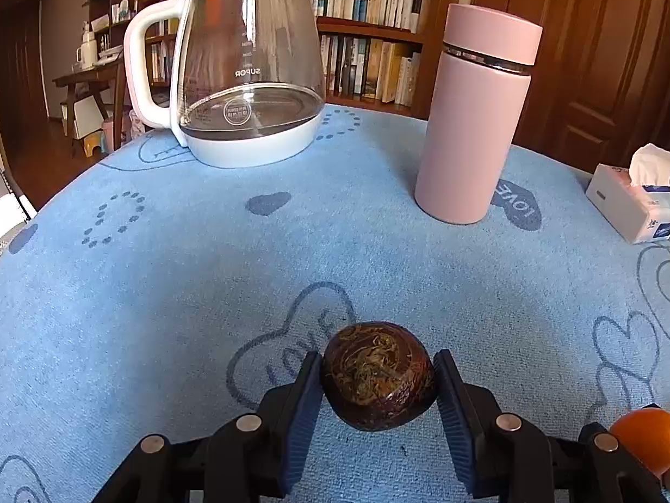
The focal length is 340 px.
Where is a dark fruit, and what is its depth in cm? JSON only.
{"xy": [377, 372], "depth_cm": 10.4}
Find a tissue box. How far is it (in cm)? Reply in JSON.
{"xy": [640, 212], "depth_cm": 26.1}
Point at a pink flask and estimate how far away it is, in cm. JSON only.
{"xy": [489, 48], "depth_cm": 16.0}
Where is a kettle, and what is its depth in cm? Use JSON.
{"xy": [247, 79], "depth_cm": 23.5}
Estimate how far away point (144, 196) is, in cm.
22.0
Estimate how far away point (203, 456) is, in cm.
6.7
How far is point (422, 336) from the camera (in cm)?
17.7
